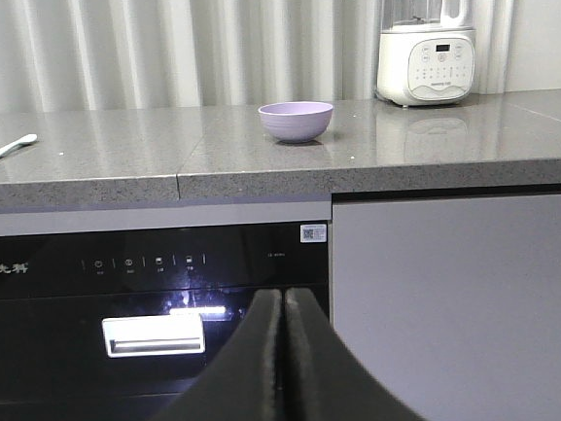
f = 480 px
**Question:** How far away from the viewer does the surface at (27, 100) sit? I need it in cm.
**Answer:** approximately 134.8 cm

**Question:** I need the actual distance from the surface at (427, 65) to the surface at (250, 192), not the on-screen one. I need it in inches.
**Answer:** approximately 22.9 in

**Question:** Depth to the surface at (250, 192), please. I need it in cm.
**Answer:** approximately 71.4 cm

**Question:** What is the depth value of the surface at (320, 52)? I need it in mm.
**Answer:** approximately 1267 mm

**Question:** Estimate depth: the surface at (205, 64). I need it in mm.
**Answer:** approximately 1281 mm

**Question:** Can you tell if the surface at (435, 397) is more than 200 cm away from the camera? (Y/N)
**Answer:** N

